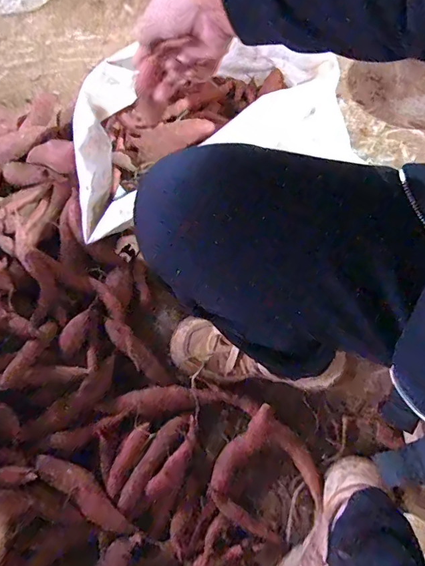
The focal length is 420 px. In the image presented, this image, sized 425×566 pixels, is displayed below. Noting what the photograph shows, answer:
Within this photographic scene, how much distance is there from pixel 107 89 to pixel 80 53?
408mm

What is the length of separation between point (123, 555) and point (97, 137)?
55.9cm

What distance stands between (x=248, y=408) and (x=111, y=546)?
9.50 inches

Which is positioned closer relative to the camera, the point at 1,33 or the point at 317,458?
the point at 317,458

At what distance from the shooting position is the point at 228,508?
624mm

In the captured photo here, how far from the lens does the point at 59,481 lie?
0.595 meters

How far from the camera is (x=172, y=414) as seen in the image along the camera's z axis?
65.3 centimetres

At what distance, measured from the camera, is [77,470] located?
60.9cm

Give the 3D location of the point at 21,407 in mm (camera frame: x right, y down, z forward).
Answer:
(-256, 165, 625)

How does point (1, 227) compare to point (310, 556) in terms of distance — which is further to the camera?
point (1, 227)

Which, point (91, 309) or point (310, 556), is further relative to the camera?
point (91, 309)

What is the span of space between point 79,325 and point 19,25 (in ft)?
2.469

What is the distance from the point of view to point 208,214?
32.6cm

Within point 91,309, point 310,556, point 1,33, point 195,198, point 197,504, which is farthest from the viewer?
point 1,33

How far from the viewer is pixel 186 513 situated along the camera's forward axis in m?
0.620

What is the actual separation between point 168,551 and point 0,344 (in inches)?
14.07

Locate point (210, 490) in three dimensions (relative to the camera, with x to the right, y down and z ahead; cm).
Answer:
(0.0, 28.4, 62.8)

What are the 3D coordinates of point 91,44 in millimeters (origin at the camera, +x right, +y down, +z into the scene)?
(-263, -522, 896)

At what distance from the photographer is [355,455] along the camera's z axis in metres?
0.629

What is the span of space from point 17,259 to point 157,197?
453 mm

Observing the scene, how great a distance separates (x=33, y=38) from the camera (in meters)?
0.939

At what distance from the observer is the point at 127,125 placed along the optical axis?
731 mm

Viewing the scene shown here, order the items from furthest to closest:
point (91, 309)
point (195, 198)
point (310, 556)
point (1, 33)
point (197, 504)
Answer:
point (1, 33) → point (91, 309) → point (197, 504) → point (310, 556) → point (195, 198)
